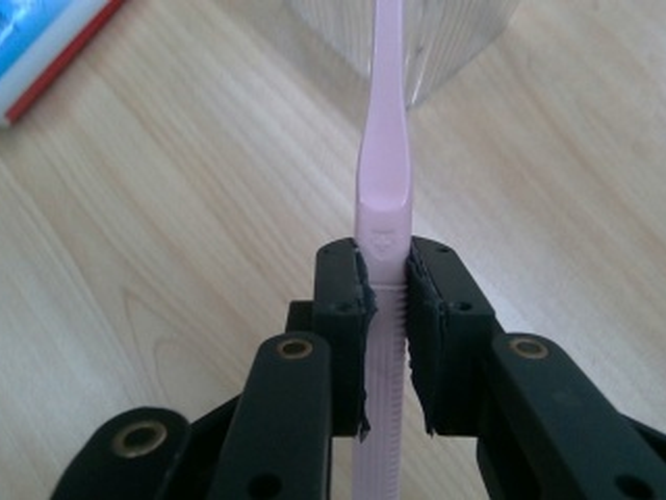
**Kindly provide the distance between the surface at (202, 28) and the surface at (279, 55). Tell me briefly.**
Straight line: 4.7 centimetres.

**distance camera the surface at (92, 23)
Answer in a sentence.**
The camera is 24.1 centimetres from the surface at (92, 23).

**Judging by depth only, is the surface at (275, 111) nearer to the viewer than the surface at (375, 355)?**
No

**Please tell me the depth of the surface at (279, 55) as seen from the camera. Tell me briefly.**
Close to 24.2 centimetres.

**Does the surface at (202, 28) lie farther from the camera than the surface at (155, 305)?**
Yes

**Quick one: depth of the surface at (494, 130)? Answer in a sentence.**
It's 22.6 centimetres away.

